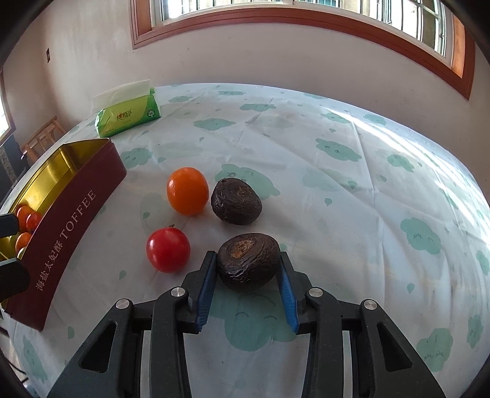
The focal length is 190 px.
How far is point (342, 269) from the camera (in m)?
0.121
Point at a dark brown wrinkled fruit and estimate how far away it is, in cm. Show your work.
Pixel: (249, 257)
Opposite edges: (217, 262), (279, 262)
Apparent size = 279 − 217 = 62 px
Physical size ≈ 3.6 cm
Depth = focal length × physical size / apparent size = 190 × 3.6 / 62 = 11.0 cm
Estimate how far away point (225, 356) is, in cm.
8.7
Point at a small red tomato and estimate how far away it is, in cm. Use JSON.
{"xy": [167, 246], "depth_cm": 10.9}
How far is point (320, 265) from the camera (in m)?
0.125
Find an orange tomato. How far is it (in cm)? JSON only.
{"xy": [187, 189], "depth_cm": 13.4}
